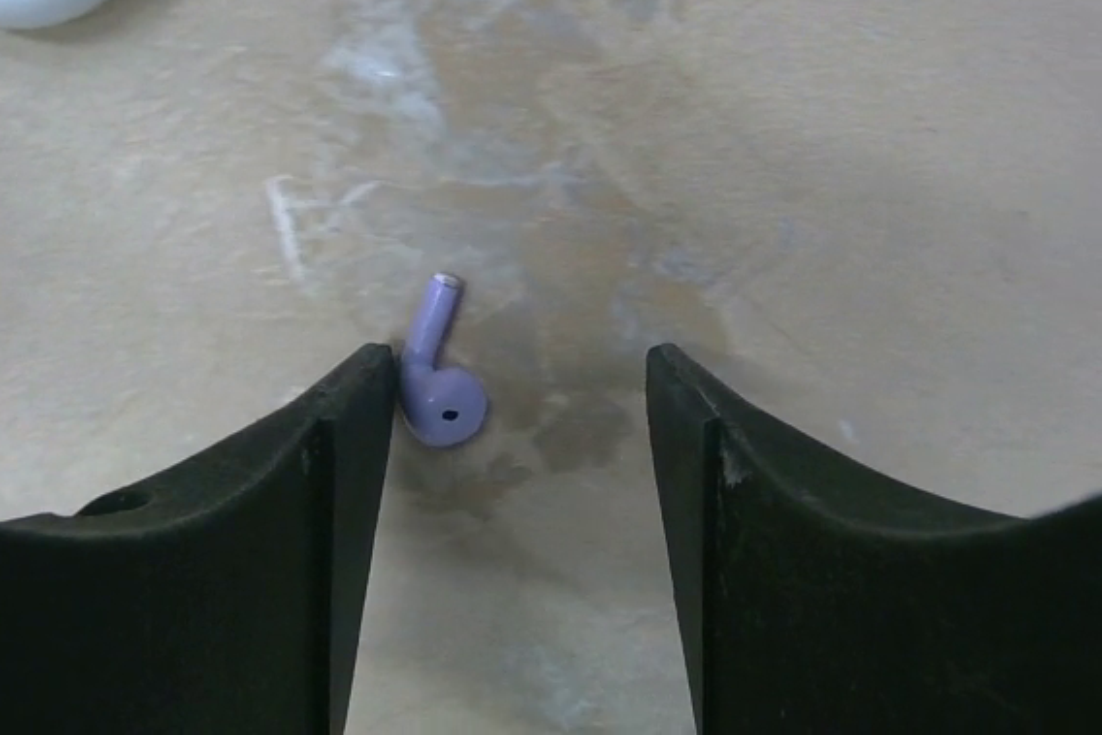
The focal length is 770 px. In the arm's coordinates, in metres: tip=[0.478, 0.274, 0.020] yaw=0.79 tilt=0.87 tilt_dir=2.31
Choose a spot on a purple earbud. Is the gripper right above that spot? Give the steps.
Purple earbud: pixel (441, 386)
Going straight down, the gripper lands at: (519, 356)
Offset right in the picture ≈ -0.016 m
Offset up in the picture ≈ -0.006 m
Picture right, in the arm's axes = (cos(yaw), sin(yaw)) = (cos(0.79), sin(0.79)) = (0.704, 0.710)
Picture up, in the arm's axes = (-sin(yaw), cos(yaw)) = (-0.710, 0.704)
Move = offset right * picture right + offset up * picture up = -0.016 * (0.704, 0.710) + (-0.006) * (-0.710, 0.704) = (-0.007, -0.016) m
Goal = tip + move = (0.478, 0.274) + (-0.007, -0.016) = (0.471, 0.258) m
Length of the move = sqrt((-0.007)^2 + (-0.016)^2) = 0.017 m
Lined up (within 0.02 m)? 0.017 < 0.02, so yes
